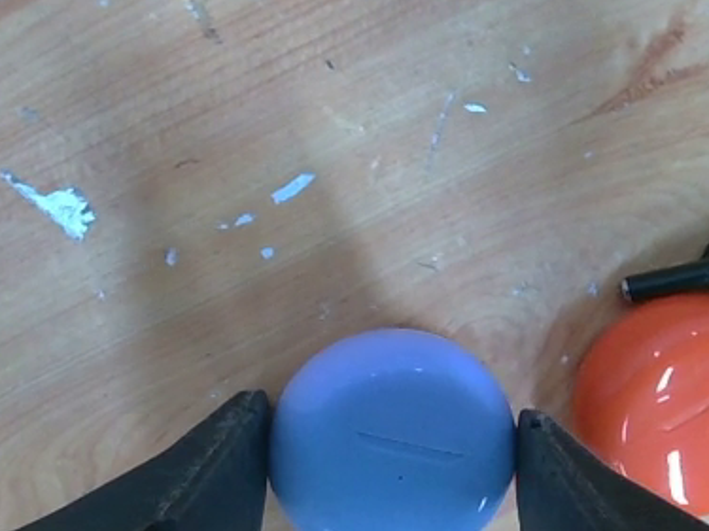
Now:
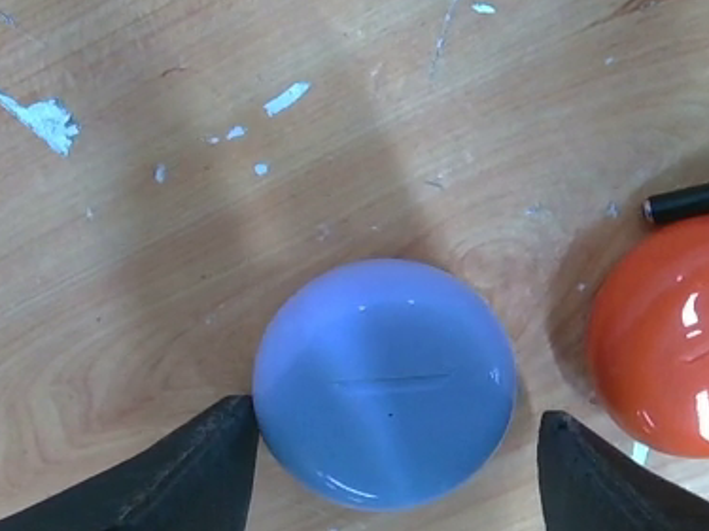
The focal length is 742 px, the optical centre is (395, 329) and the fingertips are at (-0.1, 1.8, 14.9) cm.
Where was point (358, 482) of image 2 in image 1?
out of view
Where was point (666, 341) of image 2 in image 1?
[645, 411]
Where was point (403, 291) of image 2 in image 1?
[410, 358]
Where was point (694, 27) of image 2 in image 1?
[663, 126]
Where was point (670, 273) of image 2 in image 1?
[647, 347]
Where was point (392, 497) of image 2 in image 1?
out of view
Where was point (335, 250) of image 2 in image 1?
[335, 328]
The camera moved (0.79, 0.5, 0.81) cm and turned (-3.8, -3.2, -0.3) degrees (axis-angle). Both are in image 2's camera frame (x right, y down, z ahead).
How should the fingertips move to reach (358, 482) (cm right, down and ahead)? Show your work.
Match in image 1: out of view, so can't triangulate
Estimated depth ≈ 13.7 cm
Right of the camera = (x − centre x) × depth / focal length = (358 − 395) × 13.7 / 742 = -0.7 cm
Down from the camera = (y − centre y) × depth / focal length = (482 − 329) × 13.7 / 742 = 2.8 cm
From the fingertips = (right, down, depth) − fingertips = (-0.7, 2.8, 13.7) − (-0.1, 1.8, 14.9) = (-0.6, 1.0, -1.2) cm
Is that point where the fingertips would close? yes
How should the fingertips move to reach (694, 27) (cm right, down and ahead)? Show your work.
Match in image 1: (663, 126)
Lens distortion: too large to triangulate
Estimated depth ≈ 13.5 cm
Right of the camera = (x − centre x) × depth / focal length = (694 − 395) × 13.5 / 742 = 5.4 cm
Down from the camera = (y − centre y) × depth / focal length = (27 − 329) × 13.5 / 742 = -5.5 cm
From the fingertips = (right, down, depth) − fingertips = (5.4, -5.5, 13.5) − (-0.1, 1.8, 14.9) = (5.5, -7.3, -1.4) cm
Is that point where the fingertips would close? no
